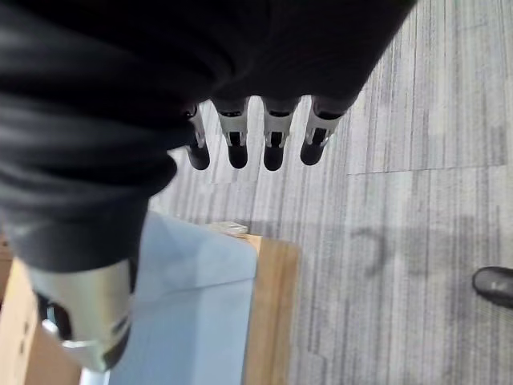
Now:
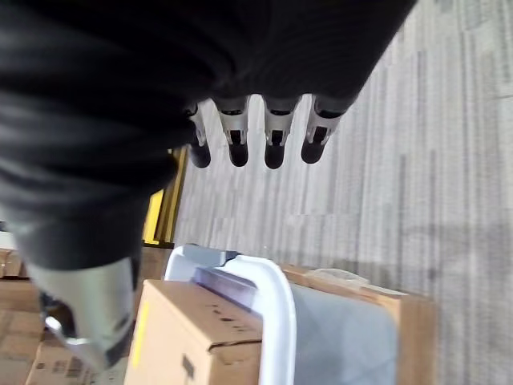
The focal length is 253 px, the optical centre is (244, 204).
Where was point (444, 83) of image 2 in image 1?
hidden
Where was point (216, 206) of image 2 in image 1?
hidden
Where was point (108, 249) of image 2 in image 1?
on the gripper
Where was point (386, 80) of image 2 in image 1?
hidden
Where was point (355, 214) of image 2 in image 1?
[251, 184]
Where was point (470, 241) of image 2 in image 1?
[324, 199]
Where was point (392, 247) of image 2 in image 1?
[275, 208]
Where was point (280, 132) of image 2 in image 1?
on the gripper
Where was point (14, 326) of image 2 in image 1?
out of view
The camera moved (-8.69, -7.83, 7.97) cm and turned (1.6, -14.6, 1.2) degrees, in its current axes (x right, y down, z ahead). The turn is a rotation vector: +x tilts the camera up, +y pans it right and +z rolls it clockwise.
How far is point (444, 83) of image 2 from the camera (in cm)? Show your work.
Same point in image 1: hidden, so can't triangulate
Depth by eye: about 62.0 cm
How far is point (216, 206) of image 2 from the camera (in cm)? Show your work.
Same point in image 1: hidden, so can't triangulate
Depth by eye: about 147.7 cm
